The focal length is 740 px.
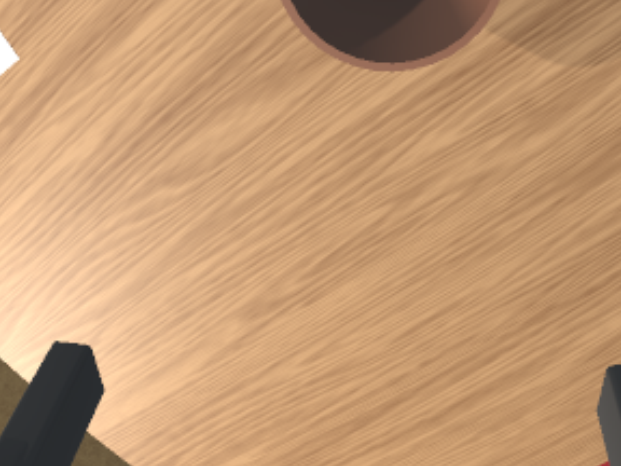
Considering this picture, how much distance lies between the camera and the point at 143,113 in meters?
0.363

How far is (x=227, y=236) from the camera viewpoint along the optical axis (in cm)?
39.5

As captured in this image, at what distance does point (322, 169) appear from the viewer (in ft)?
1.207

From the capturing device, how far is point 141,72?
0.351 m

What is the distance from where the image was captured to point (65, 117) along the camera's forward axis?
0.369 meters
